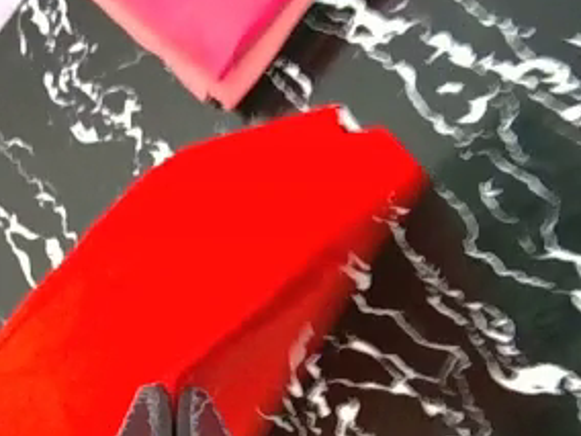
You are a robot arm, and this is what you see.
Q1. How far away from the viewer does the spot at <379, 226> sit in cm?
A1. Around 47.8 centimetres.

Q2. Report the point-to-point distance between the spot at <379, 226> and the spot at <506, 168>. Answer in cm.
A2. Around 7.5 centimetres.

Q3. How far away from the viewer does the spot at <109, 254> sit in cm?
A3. Around 54.3 centimetres.

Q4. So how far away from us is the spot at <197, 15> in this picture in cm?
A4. Around 50.4 centimetres.

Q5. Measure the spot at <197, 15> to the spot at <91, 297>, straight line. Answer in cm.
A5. Around 19.8 centimetres.

